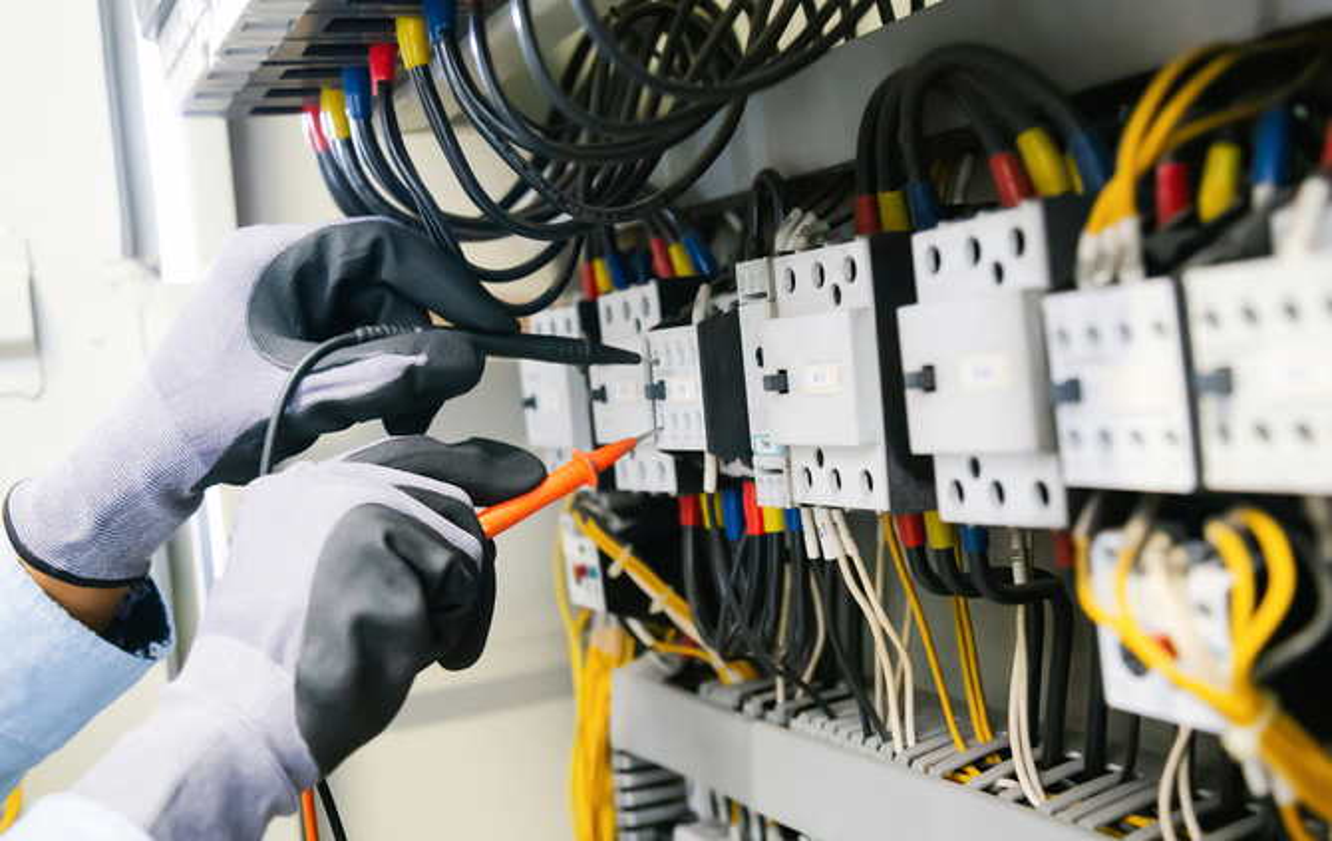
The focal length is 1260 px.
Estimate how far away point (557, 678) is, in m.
0.784
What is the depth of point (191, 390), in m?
0.528
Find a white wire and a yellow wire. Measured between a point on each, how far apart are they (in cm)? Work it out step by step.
White wire: at (869, 617), depth ≈ 56.1 cm
Yellow wire: at (925, 635), depth ≈ 56.9 cm
Difference in the image plane ≈ 2.8 cm
Depth difference = 56.9 - 56.1 = 0.8 cm
Total distance = sqrt(difference in the image plane^2 + depth difference^2) = sqrt(2.8^2 + 0.8^2) = 2.9 cm
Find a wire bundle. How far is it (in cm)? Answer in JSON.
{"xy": [995, 130], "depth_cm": 46.1}
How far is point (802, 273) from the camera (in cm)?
50.7
